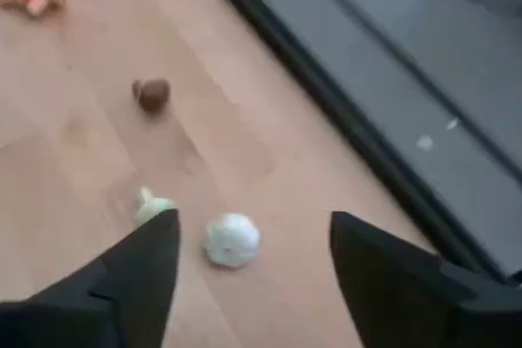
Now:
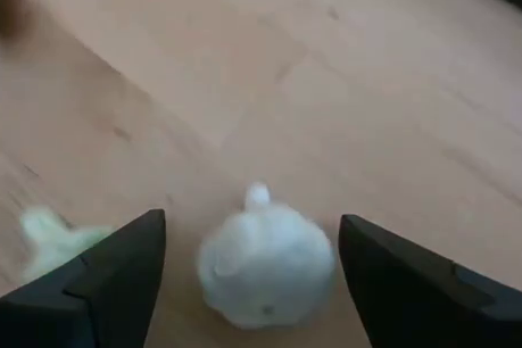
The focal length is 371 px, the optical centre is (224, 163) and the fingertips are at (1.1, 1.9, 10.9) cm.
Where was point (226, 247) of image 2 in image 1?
[220, 221]
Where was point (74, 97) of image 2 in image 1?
[172, 150]
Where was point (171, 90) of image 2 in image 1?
[215, 162]
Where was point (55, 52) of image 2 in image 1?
[170, 131]
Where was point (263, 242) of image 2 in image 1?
[234, 223]
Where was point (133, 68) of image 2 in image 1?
[202, 147]
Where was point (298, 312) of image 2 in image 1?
[239, 259]
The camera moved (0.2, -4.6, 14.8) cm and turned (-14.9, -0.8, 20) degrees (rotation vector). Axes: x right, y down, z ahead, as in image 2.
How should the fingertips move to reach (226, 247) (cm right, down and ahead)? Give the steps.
Match in image 1: (220, 221)
Lens distortion: small
Without the rotation = (220, 221) rotated by (14.9, 0.8, -20) degrees = (228, 123)
Disparity in y = 123 - 247 = -124 px
Pixels from centre = 123 - 163 = -40 px
Depth = (focal length · move down - pixels from centre · move ahead) / disparity = (371 · (-4.6) - (-40) · 14.8) / (-124) = (-1706.6 - (-592)) / (-124) = -1114.6 / (-124) = 9.0 cm
Right of the camera = (x - centre x) · depth / focal length = (226 - 224) · 9.0 / 371 = 0.0 cm
Down from the camera = (y - centre y) · depth / focal length = (247 - 163) · 9.0 / 371 = 2.0 cm
From the fingertips = (right, down, depth) - fingertips = (0.0, 2.0, 9.0) - (1.1, 1.9, 10.9) = (-1.1, 0.1, -1.9) cm
Between the fingers? yes
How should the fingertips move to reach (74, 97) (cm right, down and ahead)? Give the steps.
Match in image 1: (172, 150)
Lens distortion: small
Without the rotation = (172, 150) rotated by (14.9, 0.8, -20) degrees = (157, 71)
Disparity in x = 157 - 74 = 83 px
Pixels from centre = 157 - 224 = -67 px
Depth = (focal length · move right - pixels from centre · move ahead) / disparity = (371 · 0.2 - (-67) · 14.8) / 83 = (74.2 - (-991.6)) / 83 = 1065.8 / 83 = 12.8 cm
Right of the camera = (x - centre x) · depth / focal length = (74 - 224) · 12.8 / 371 = -5.2 cm
Down from the camera = (y - centre y) · depth / focal length = (97 - 163) · 12.8 / 371 = -2.3 cm
From the fingertips = (right, down, depth) - fingertips = (-5.2, -2.3, 12.8) - (1.1, 1.9, 10.9) = (-6.3, -4.2, 1.9) cm
Between the fingers? no
